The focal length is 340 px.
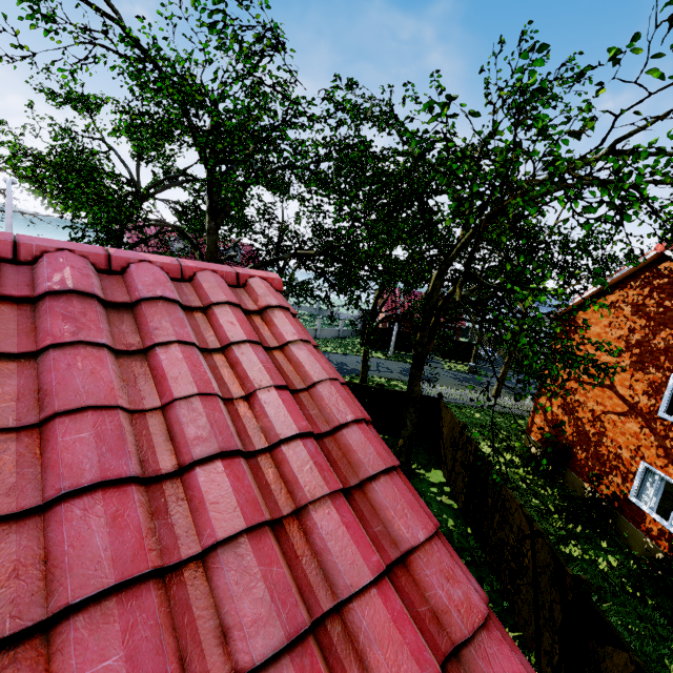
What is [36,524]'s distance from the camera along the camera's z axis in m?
1.39

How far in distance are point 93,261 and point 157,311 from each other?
2.43 feet

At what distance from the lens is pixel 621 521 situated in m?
11.5

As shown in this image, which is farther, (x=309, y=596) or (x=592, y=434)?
(x=592, y=434)

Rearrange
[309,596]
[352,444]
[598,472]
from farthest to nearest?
[598,472] → [352,444] → [309,596]

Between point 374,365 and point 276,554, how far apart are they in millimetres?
29669

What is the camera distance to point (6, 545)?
1.31 meters

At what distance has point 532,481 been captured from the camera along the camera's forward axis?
555 inches

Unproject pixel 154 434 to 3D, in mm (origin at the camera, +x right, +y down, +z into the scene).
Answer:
(-1028, 554, 1896)

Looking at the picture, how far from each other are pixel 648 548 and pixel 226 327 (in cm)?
1466

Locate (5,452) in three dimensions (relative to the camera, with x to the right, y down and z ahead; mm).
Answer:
(-1485, 522, 1511)

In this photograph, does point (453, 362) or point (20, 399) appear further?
point (453, 362)

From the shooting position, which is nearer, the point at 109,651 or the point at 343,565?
the point at 109,651

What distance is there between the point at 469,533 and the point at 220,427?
447 inches

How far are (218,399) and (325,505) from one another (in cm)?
95

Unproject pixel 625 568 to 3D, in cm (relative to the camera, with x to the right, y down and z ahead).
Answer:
(860, 691, 1003)

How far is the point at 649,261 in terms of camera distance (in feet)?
39.3

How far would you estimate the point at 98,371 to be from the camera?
1.93 metres

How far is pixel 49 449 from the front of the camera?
5.13 ft

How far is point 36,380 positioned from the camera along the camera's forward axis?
1816 millimetres

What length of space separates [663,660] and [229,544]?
11.4m

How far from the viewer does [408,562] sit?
2076 millimetres

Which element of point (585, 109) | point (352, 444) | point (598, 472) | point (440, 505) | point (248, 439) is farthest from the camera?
point (598, 472)
